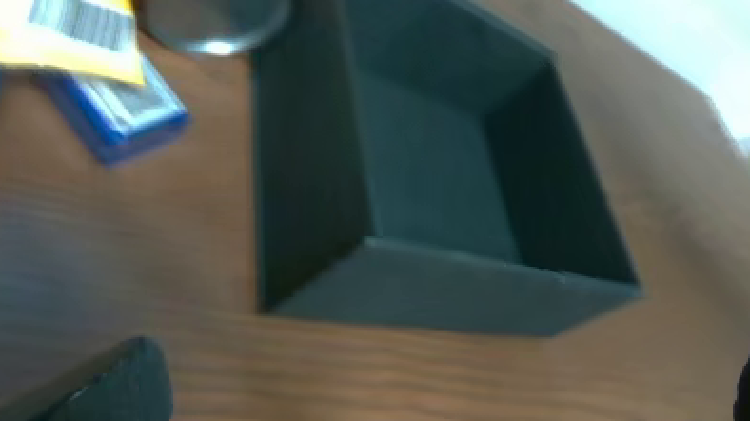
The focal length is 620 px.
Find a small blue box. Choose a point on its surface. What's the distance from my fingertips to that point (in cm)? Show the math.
Where the fingertips would meet: pixel (441, 372), depth: about 9.5 cm
Small blue box: pixel (128, 117), depth: about 24.8 cm
Forward = object depth - fingertip depth = 24.8 - 9.5 = 15.3 cm
Right of the fingertips: about -12.8 cm
Down from the fingertips: about -4.8 cm
Total distance = sqrt(forward^2 + right^2 + down^2) = sqrt(15.3^2 + (-12.8)^2 + (-4.8)^2) = 20.5 cm
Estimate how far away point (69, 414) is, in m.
0.07
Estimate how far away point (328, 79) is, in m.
0.28
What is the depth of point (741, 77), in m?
1.10
